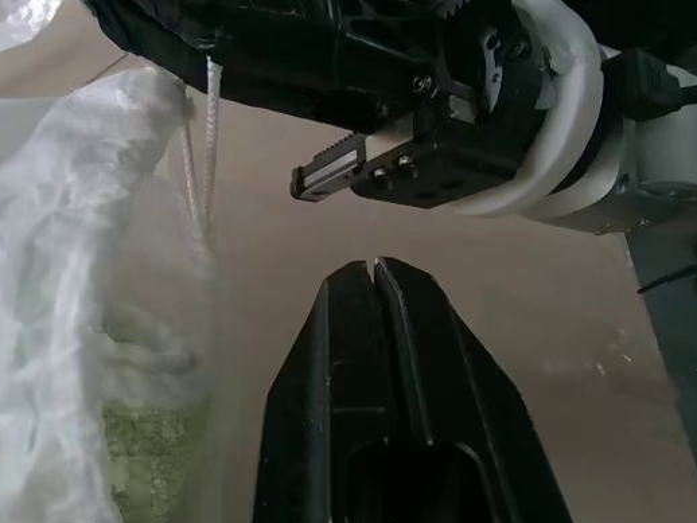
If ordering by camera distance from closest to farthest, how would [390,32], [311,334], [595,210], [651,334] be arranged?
[311,334]
[390,32]
[595,210]
[651,334]

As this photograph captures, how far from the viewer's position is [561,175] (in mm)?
128

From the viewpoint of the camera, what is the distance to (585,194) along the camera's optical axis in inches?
5.79

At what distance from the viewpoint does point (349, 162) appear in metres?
0.140

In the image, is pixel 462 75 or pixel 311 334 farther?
pixel 462 75

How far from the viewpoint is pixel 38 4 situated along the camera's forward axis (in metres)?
0.373

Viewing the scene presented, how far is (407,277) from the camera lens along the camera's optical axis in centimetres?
8.5

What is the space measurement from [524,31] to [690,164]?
0.074 metres

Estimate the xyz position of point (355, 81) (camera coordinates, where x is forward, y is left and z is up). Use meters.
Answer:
(0.106, -0.002, 0.036)

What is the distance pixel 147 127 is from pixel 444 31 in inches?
2.67

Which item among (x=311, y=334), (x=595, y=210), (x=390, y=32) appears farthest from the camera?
(x=595, y=210)

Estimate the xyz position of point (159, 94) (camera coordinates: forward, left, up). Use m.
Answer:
(0.104, 0.038, 0.034)

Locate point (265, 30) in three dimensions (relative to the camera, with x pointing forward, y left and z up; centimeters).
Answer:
(9.2, 1.4, 4.1)

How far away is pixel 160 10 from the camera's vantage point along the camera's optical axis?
8.8cm

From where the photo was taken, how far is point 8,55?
32.8 cm

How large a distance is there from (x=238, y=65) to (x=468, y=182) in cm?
6.0

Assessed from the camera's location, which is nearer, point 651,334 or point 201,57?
point 201,57

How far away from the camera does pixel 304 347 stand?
72mm

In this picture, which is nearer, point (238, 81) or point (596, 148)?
point (238, 81)

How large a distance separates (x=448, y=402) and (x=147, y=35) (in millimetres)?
82

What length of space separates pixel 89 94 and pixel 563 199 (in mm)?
124

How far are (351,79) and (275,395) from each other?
0.066 m

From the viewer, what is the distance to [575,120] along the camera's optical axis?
12.0 cm
